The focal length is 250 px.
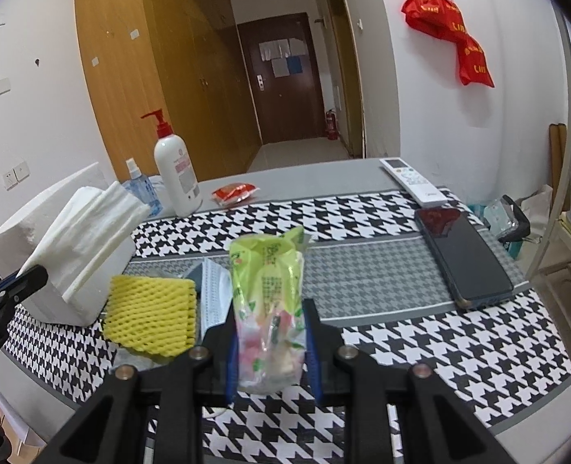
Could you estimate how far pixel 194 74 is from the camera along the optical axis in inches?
61.38

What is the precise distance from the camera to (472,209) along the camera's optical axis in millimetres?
1263

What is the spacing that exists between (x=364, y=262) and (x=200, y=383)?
0.741 ft

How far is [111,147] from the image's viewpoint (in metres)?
1.349

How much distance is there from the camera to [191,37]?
146.1 cm

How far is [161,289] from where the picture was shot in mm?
188

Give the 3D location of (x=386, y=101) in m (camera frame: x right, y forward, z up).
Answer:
(0.594, 1.235, 0.764)

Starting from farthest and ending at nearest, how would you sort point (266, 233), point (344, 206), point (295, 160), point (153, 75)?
point (295, 160) > point (153, 75) > point (344, 206) > point (266, 233)

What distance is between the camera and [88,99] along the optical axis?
1110 mm

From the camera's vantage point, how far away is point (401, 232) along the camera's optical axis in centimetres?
29.3

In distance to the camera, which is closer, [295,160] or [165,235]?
[165,235]

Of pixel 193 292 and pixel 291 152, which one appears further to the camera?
pixel 291 152

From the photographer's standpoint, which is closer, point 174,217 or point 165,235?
point 165,235

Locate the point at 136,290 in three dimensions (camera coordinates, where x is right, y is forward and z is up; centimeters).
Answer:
(-13.3, 19.1, -5.1)

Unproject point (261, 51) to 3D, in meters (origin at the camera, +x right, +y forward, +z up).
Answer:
(-0.313, 2.949, 2.653)

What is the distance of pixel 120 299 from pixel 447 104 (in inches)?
58.77

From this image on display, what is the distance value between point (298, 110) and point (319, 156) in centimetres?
110.6

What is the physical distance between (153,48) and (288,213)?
4.733ft

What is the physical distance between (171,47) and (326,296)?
178.6 centimetres

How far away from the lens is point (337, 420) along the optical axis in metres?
0.132

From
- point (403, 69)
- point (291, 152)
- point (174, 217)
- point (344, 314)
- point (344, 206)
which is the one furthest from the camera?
point (291, 152)

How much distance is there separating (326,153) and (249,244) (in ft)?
9.975

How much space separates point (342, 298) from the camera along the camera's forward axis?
0.226m
